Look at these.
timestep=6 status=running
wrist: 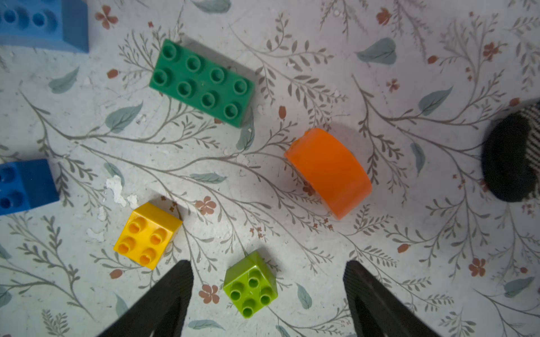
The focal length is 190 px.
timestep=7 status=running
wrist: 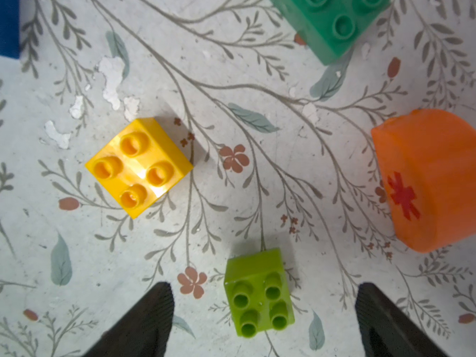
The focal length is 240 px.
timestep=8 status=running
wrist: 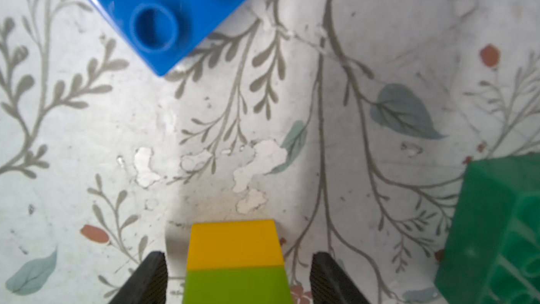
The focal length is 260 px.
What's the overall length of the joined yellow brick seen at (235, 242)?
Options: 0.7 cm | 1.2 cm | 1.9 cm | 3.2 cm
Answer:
3.2 cm
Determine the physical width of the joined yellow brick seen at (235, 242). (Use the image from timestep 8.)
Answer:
1.7 cm.
